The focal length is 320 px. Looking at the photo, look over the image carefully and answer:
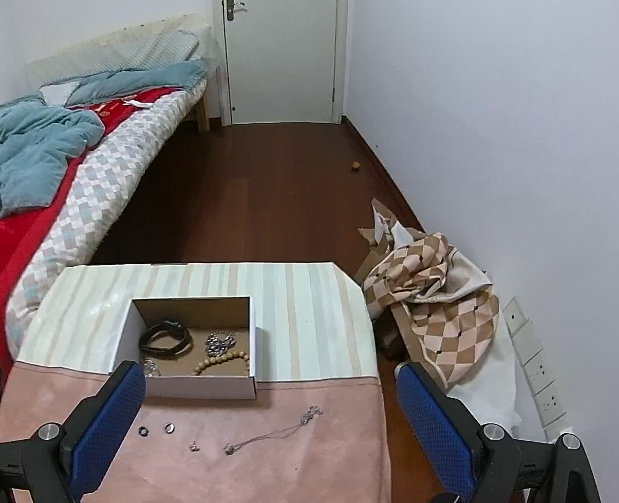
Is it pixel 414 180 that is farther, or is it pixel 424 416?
pixel 414 180

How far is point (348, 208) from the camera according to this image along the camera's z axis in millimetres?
1505

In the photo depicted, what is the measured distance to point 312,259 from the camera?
122.4 cm

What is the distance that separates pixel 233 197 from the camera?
1.505 metres

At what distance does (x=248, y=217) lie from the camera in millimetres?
1388

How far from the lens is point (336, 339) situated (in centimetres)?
44.9

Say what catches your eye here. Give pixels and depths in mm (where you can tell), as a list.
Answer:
- black bracelet (167, 337)
- small earring (194, 446): 309 mm
- thin silver necklace (279, 434)
- wooden bead bracelet (221, 360)
- open white cardboard box (201, 387): 333 mm
- white door (280, 24): 1783 mm

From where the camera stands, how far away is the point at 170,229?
129.9cm

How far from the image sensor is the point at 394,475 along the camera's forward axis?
642 millimetres

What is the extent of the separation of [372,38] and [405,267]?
146.6cm

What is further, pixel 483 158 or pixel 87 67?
pixel 87 67

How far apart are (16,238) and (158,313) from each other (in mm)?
455

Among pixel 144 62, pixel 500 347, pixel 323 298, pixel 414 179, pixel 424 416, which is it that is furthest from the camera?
pixel 144 62

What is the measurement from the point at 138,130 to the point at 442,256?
3.689 ft

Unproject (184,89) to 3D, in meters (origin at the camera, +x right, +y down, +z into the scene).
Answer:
(-0.648, -0.900, 1.470)

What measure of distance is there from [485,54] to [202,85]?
1577 mm

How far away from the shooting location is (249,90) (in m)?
2.112

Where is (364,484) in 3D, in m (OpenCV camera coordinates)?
(0.075, 0.271, 0.296)
